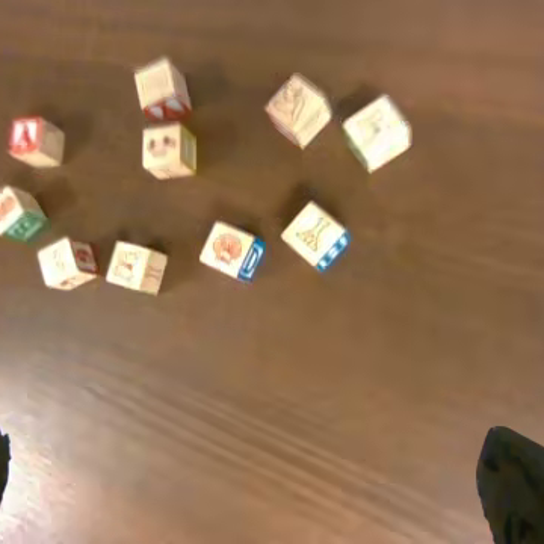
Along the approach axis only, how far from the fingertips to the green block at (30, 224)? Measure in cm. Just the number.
33.4
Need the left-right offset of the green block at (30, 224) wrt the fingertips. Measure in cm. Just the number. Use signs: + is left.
18.6
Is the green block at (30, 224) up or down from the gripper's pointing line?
down
